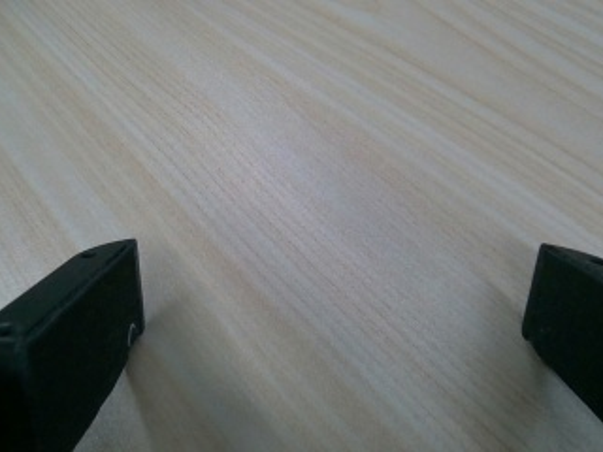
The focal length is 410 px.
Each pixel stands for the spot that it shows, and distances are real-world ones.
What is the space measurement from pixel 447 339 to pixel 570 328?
0.027m

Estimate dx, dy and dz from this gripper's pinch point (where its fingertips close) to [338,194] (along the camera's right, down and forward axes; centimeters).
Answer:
(0.4, -1.5, 0.3)

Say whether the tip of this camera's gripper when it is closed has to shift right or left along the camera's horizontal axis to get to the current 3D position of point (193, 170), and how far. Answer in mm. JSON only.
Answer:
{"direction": "left", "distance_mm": 38}

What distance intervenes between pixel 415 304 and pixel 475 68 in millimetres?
88

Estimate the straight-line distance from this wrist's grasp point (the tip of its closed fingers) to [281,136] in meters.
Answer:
0.038

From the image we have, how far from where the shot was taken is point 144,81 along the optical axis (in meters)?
0.135

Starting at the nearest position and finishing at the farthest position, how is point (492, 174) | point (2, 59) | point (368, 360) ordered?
point (368, 360)
point (492, 174)
point (2, 59)

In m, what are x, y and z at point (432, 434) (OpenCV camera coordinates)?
(0.028, 0.044, 0.088)

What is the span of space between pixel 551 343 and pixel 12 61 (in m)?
0.179

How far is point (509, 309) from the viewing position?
0.101 m

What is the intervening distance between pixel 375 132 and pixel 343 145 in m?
0.011

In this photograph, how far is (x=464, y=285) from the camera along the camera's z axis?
0.104 metres

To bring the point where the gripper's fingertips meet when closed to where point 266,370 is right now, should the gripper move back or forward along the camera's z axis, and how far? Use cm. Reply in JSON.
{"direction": "back", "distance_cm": 1.9}

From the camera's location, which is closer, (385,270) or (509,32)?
(385,270)

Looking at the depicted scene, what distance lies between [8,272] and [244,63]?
0.311ft

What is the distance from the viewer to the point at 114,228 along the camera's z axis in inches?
4.30

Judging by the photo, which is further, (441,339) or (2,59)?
(2,59)

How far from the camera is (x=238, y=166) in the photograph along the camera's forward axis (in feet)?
0.391

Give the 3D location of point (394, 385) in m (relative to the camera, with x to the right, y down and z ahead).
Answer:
(0.021, 0.036, 0.092)

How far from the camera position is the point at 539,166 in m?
0.121

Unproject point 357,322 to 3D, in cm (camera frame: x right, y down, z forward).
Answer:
(1.3, 2.3, 9.9)

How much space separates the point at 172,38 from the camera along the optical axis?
0.145 metres

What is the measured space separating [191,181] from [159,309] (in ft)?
0.123

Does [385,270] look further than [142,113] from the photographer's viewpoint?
No

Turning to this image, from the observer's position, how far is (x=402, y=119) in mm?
128

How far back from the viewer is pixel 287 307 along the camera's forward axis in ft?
0.328

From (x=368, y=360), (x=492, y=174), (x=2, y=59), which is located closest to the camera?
(x=368, y=360)
